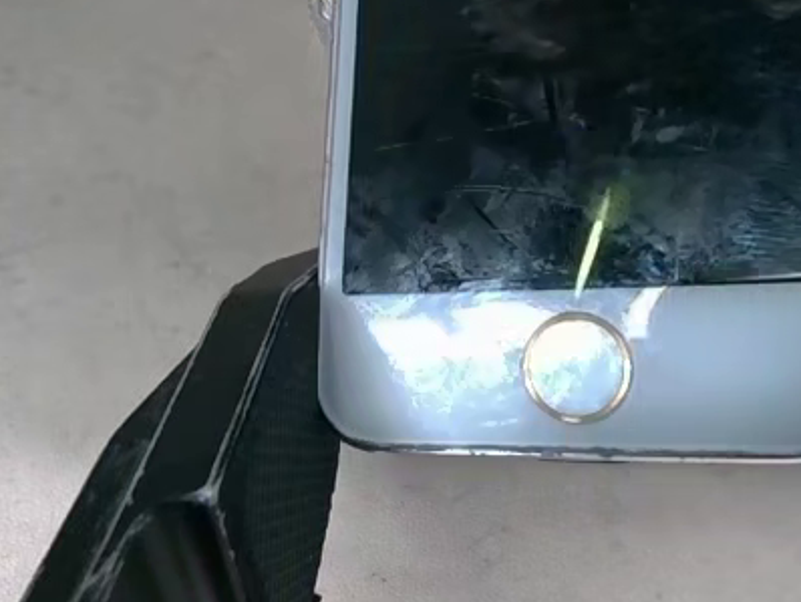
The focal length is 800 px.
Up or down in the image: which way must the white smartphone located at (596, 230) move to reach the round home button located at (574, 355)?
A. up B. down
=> B
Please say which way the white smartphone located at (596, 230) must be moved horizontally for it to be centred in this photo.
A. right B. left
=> B
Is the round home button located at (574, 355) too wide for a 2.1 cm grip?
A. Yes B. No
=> B
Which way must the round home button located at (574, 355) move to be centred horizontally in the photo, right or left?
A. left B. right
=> A
